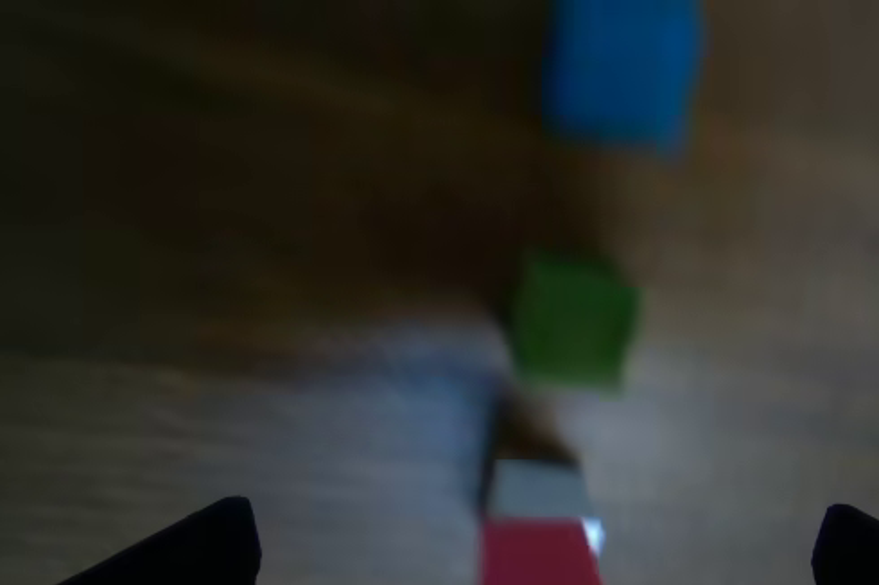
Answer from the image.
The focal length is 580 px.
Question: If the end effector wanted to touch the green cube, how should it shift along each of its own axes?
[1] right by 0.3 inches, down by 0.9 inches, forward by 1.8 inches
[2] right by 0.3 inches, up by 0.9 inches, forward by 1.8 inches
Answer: 2

